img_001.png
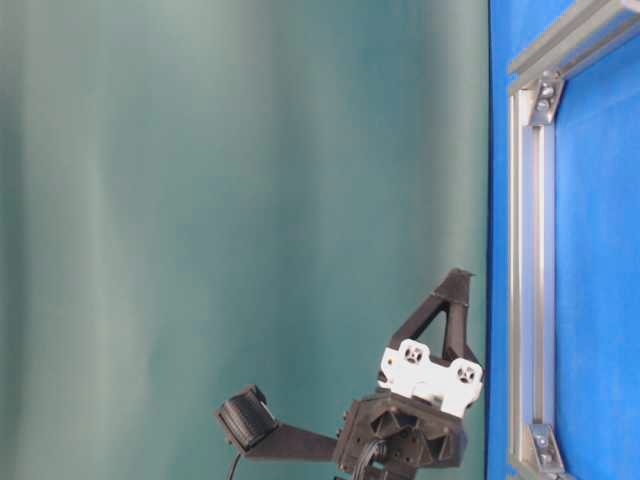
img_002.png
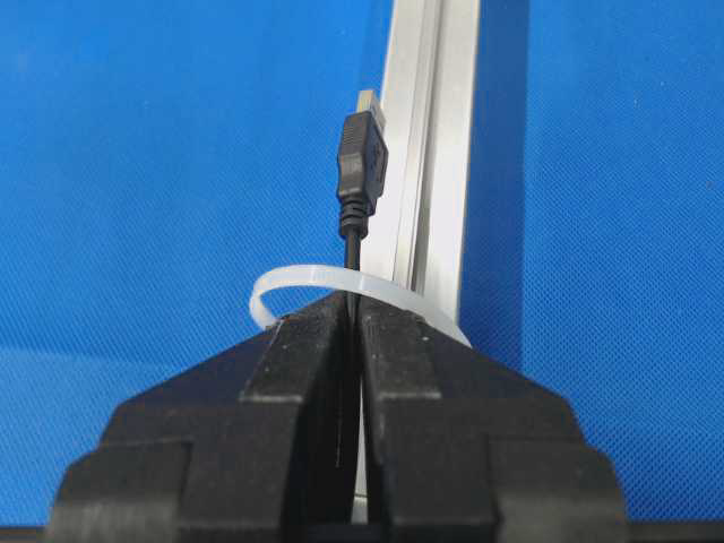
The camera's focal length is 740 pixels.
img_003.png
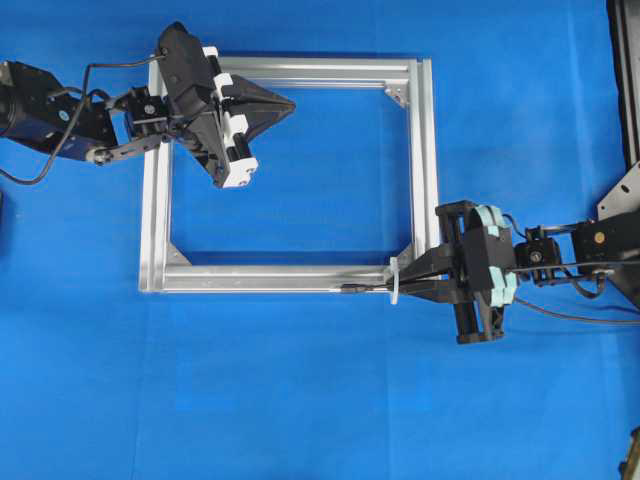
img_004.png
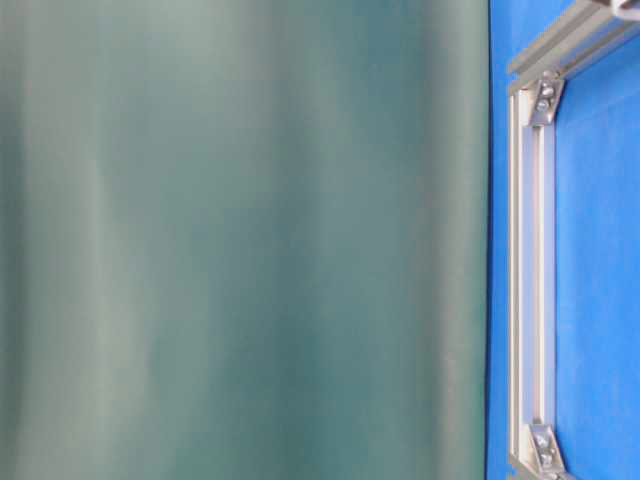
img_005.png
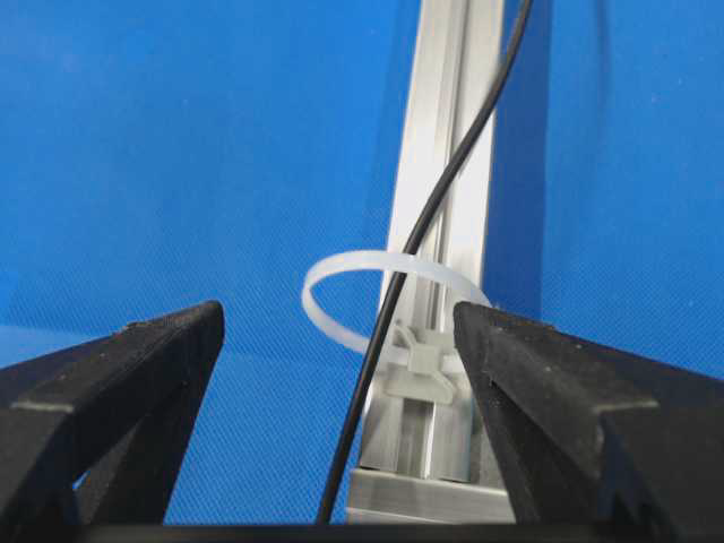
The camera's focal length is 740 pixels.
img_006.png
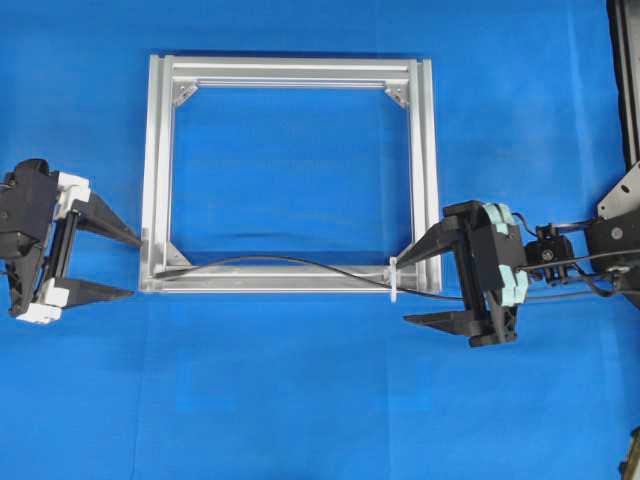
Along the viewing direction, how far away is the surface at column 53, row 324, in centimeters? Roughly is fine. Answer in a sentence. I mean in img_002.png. I'd estimate 22 centimetres.
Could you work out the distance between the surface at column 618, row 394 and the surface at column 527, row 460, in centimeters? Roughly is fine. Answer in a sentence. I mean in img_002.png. It's about 15 centimetres.
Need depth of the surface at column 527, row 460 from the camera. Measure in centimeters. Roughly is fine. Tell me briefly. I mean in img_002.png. 7 centimetres from the camera.
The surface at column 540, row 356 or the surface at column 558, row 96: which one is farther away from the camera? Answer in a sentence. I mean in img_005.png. The more distant is the surface at column 558, row 96.
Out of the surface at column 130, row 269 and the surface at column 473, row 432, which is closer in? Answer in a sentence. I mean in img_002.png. The surface at column 473, row 432 is nearer the lens.
